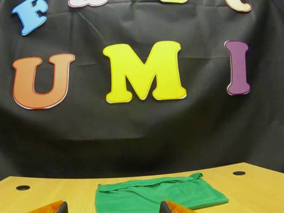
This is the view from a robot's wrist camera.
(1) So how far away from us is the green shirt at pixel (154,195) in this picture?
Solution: Roughly 42.8 centimetres.
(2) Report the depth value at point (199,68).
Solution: Depth: 80.5 centimetres.
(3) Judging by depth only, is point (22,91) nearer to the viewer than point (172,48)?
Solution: Yes.
